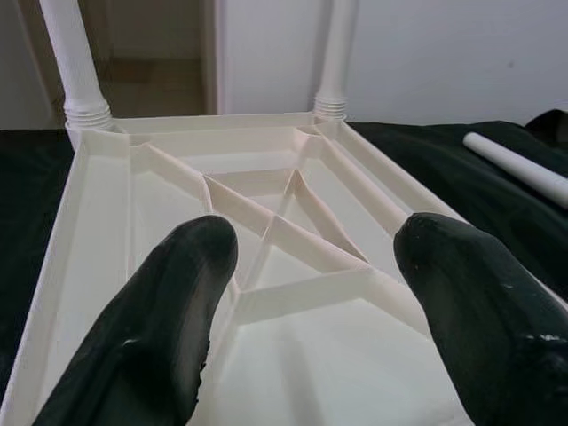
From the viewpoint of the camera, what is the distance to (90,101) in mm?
386

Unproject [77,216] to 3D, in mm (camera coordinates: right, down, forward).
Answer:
(-170, 4, 290)

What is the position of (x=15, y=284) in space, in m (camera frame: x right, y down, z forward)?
(-0.189, 0.050, 0.248)

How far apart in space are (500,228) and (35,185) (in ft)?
1.515

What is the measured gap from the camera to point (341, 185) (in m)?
0.394

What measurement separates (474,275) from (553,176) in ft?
1.566

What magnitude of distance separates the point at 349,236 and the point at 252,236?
83 millimetres

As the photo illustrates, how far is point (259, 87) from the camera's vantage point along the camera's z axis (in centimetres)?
54.5

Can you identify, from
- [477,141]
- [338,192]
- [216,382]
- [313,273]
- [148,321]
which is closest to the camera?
[148,321]

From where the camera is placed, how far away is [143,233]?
0.945 ft

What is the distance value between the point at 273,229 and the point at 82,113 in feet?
0.827

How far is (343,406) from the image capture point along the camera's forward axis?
0.195m

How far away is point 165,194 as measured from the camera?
1.118 ft

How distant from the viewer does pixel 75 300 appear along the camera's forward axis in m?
0.222

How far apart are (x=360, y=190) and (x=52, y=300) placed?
28.8cm

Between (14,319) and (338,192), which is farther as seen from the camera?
(338,192)

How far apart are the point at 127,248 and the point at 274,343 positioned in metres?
0.128

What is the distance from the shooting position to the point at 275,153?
1.460 feet

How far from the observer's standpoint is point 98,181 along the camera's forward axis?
33.8 centimetres

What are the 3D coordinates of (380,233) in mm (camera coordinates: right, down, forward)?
(84, 20, 331)

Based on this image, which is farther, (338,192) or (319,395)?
(338,192)

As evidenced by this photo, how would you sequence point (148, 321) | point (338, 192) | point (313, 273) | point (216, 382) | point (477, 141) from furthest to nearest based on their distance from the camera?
point (477, 141) → point (338, 192) → point (313, 273) → point (216, 382) → point (148, 321)
